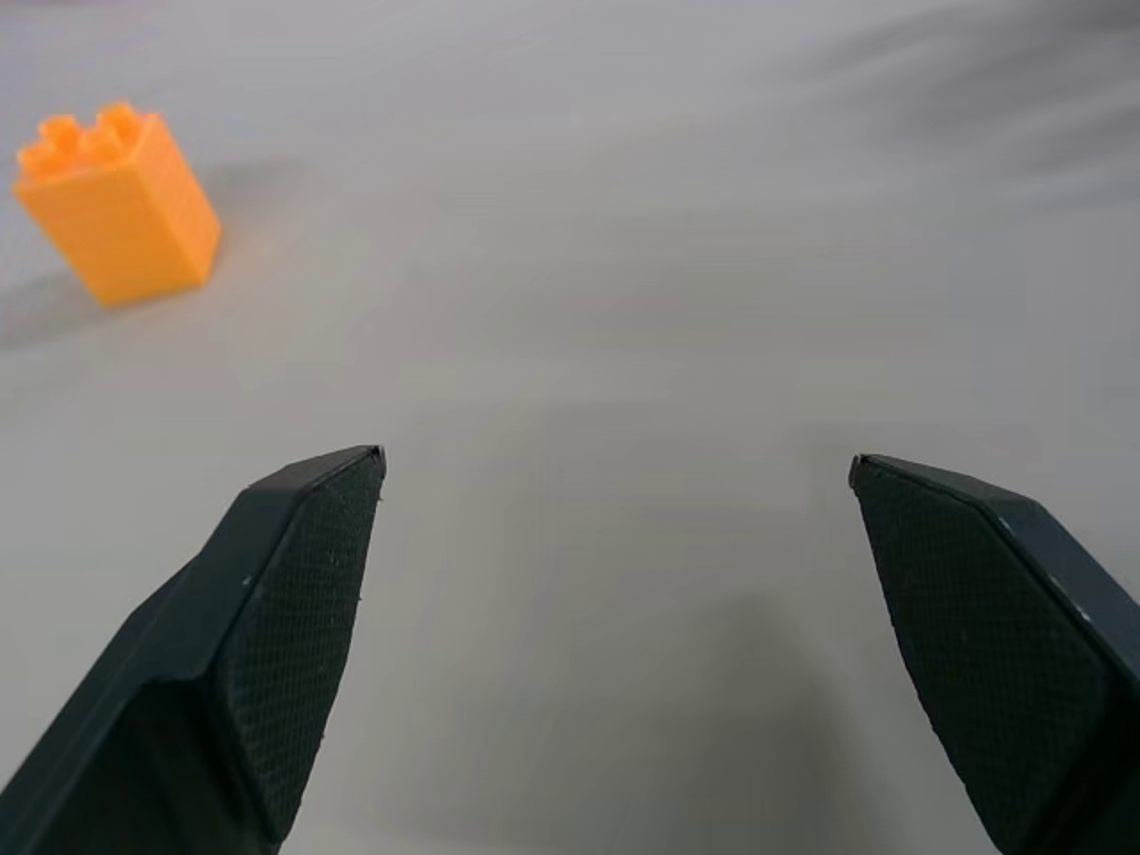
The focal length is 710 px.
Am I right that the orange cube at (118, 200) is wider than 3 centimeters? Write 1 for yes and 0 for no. 1
